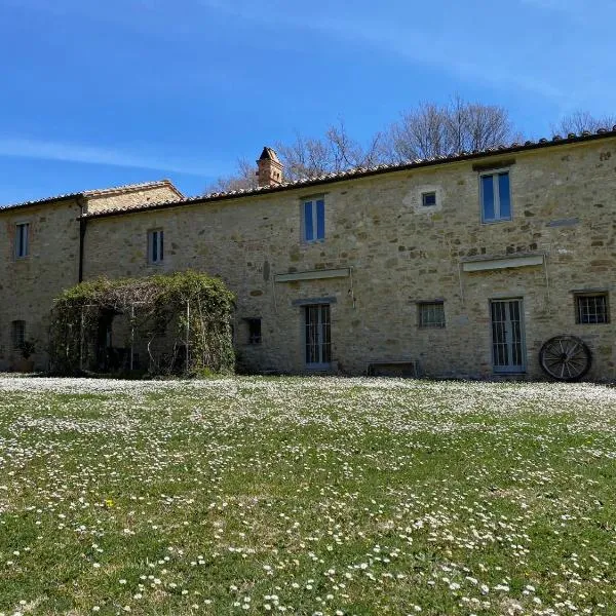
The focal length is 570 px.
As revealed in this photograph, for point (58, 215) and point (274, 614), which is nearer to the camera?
point (274, 614)

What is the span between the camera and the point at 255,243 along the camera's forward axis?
17.6 metres

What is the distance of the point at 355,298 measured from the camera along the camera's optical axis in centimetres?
1609

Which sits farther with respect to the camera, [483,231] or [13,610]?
[483,231]

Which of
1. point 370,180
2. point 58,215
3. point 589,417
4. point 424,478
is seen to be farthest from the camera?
point 58,215

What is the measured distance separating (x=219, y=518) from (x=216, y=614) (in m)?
1.20

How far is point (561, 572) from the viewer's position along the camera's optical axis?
3.13 meters

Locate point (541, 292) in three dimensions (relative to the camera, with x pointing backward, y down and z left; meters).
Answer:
(-14.00, -0.39, -5.78)

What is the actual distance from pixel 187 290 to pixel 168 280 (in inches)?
27.5

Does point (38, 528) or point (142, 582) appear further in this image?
point (38, 528)

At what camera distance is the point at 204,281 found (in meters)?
15.3

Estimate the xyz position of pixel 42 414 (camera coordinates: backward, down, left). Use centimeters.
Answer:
(-762, 143, 358)

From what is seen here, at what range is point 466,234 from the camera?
49.1 ft

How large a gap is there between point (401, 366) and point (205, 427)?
30.6ft

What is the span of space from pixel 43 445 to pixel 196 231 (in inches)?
530

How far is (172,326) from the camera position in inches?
617

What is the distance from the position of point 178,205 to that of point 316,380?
8256 mm

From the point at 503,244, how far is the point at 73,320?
12.0 meters

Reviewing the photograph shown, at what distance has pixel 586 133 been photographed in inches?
535

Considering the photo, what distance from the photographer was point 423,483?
15.6 ft

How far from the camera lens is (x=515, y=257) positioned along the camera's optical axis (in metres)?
14.2

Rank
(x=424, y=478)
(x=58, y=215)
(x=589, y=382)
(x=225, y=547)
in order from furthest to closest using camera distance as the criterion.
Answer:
(x=58, y=215) > (x=589, y=382) > (x=424, y=478) > (x=225, y=547)

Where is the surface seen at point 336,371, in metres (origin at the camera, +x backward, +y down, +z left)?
(-16.11, 1.80, -0.80)
